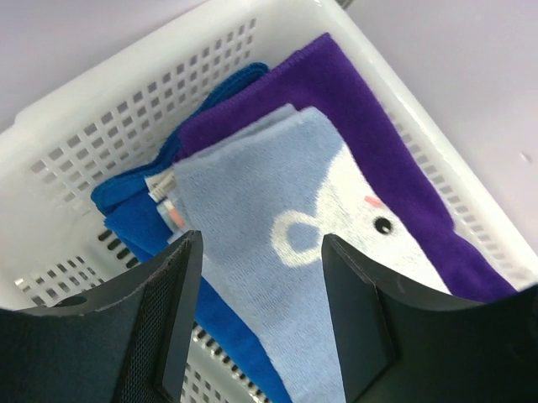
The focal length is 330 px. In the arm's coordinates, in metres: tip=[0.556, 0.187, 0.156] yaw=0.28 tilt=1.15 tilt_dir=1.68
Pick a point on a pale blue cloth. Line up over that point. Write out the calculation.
Pale blue cloth: at (234, 191)
Going straight down, the gripper lands at: (230, 253)
Offset right in the picture: about -0.001 m
Offset up in the picture: about 0.037 m
Picture right, in the arm's axes = (cos(yaw), sin(yaw)) = (cos(0.28), sin(0.28)) = (0.961, 0.276)
Picture up, in the arm's axes = (-sin(yaw), cos(yaw)) = (-0.276, 0.961)
Move = offset right * picture right + offset up * picture up = -0.001 * (0.961, 0.276) + 0.037 * (-0.276, 0.961) = (-0.011, 0.035) m
Goal = tip + move = (0.556, 0.187) + (-0.011, 0.035) = (0.545, 0.222) m
Length of the move = sqrt((-0.011)^2 + 0.035^2) = 0.037 m
Lined up before the move (within 0.02 m)? 0.037 >= 0.02, so no
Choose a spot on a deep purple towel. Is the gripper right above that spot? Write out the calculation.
Deep purple towel: at (318, 77)
Going straight down, the gripper lands at: (230, 253)
Offset right in the picture: about 0.055 m
Offset up in the picture: about 0.124 m
Picture right, in the arm's axes = (cos(yaw), sin(yaw)) = (cos(0.28), sin(0.28)) = (0.961, 0.276)
Picture up, in the arm's axes = (-sin(yaw), cos(yaw)) = (-0.276, 0.961)
Move = offset right * picture right + offset up * picture up = 0.055 * (0.961, 0.276) + 0.124 * (-0.276, 0.961) = (0.019, 0.134) m
Goal = tip + move = (0.556, 0.187) + (0.019, 0.134) = (0.575, 0.321) m
Length of the move = sqrt(0.019^2 + 0.134^2) = 0.135 m
Lined up (within 0.02 m)? 0.135 >= 0.02, so no
